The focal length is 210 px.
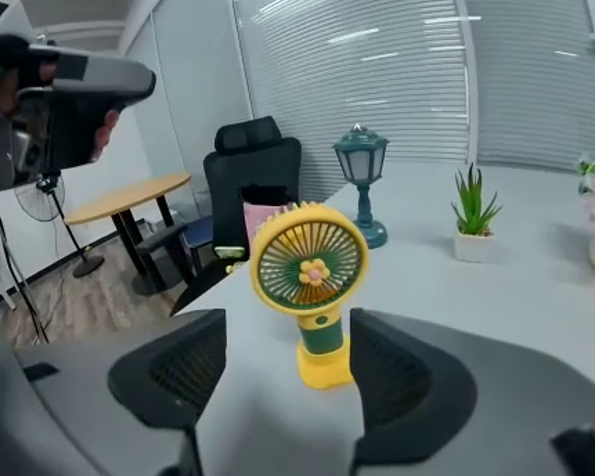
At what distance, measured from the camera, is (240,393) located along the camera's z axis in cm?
16.8

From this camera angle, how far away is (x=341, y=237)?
4.88 inches

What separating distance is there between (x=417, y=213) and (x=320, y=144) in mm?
703

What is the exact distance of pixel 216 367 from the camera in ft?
0.276

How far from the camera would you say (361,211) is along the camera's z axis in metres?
0.332

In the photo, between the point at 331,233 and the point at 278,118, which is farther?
the point at 278,118

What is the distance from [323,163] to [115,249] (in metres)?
2.523

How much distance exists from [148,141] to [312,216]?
2.907m

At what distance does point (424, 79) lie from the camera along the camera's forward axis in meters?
0.580

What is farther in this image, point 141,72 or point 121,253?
point 121,253

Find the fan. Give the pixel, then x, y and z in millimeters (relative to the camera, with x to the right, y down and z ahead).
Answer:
(310, 281), at (8, 27, 131)

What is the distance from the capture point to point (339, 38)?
0.635 meters

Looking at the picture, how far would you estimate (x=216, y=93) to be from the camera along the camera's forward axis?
112.3cm

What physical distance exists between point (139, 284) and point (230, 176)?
1223mm

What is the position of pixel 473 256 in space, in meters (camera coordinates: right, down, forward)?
(0.245, 0.032, 0.248)

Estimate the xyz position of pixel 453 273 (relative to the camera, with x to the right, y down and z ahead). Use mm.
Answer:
(209, 52, 251)

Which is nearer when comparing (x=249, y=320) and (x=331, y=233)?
(x=331, y=233)

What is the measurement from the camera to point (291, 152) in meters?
0.950
